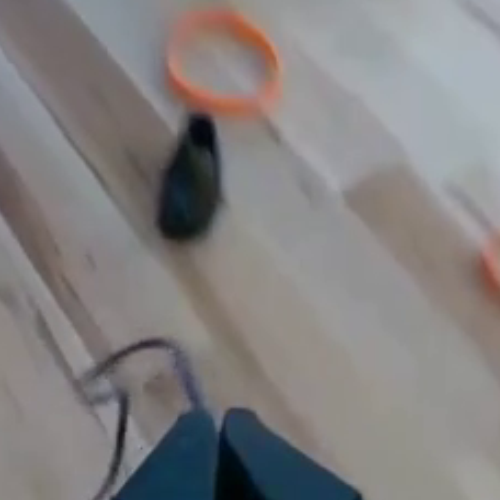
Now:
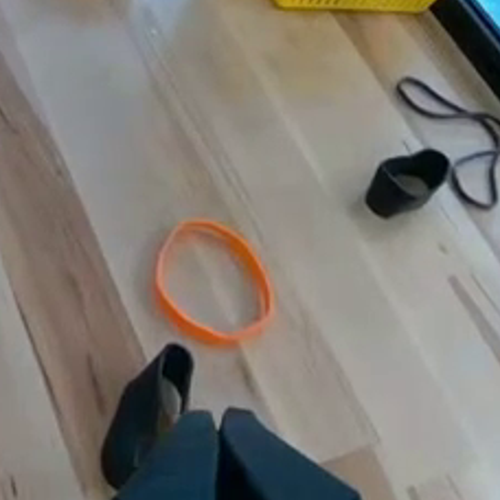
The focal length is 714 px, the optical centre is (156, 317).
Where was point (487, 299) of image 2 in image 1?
[498, 4]
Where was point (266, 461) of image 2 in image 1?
on the gripper
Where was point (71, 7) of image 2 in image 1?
out of view
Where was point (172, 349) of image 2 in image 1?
[196, 124]
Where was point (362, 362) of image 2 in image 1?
[379, 91]
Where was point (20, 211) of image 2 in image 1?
[38, 51]
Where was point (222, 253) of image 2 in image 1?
[225, 35]
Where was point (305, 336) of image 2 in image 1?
[319, 83]
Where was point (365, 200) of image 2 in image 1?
out of view
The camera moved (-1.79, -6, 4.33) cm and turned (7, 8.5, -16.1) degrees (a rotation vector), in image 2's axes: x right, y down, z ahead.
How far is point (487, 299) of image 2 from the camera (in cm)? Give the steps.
In image 1: (498, 4)
Lens distortion: small
Without the rotation = (498, 4) rotated by (-7, -8.5, 16.1) degrees = (421, 199)
Parallax in y = 199 − 299 = -100 px
Pixels from centre = 199 − 317 = -118 px
Depth = (focal length × move down − pixels from centre × move ahead) / parallax = (714 × (-6) − (-118) × 4.33) / (-100) = (-4284 − (-510.94)) / (-100) = -3773.06 / (-100) = 37.7 cm
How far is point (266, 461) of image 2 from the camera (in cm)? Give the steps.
In image 1: it moves with the camera, so can't triangulate
Depth ≈ 8.4 cm
